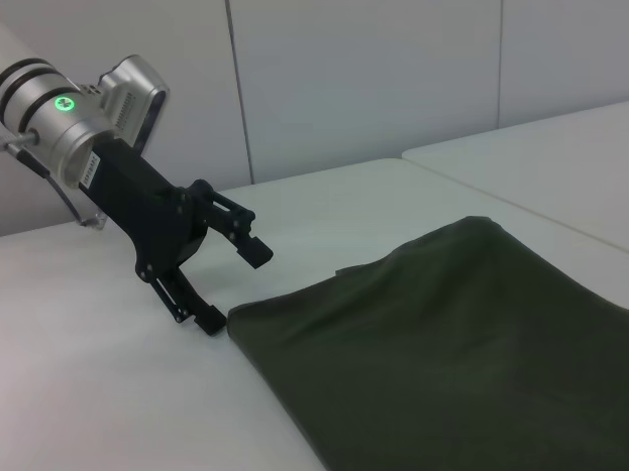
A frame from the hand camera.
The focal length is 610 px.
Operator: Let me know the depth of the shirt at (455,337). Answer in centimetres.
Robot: About 40 cm.
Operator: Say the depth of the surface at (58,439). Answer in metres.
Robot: About 0.35 m.
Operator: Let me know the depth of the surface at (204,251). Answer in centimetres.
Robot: About 59 cm.
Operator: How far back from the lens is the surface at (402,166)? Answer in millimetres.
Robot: About 782 mm.
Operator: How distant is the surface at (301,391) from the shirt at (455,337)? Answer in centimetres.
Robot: About 11 cm.
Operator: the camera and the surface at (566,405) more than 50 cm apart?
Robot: No.
